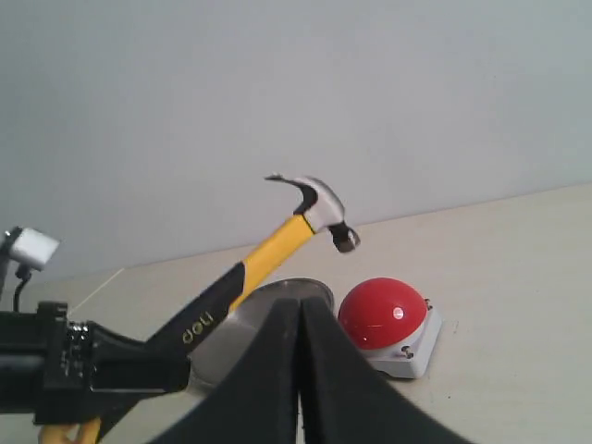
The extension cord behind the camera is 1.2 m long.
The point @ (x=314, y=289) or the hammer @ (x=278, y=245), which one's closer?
The hammer.
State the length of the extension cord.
The extension cord is 1.2 m long.
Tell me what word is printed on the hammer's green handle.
The handle is black and yellow, not green; it reads "deli".
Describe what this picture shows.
A black gripper holds a claw hammer over a pale table with a grey metal bowl and a red domed button on it.
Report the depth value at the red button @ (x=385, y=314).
43.7 cm.
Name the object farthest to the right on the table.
It is a big red domed push button on a pale base.
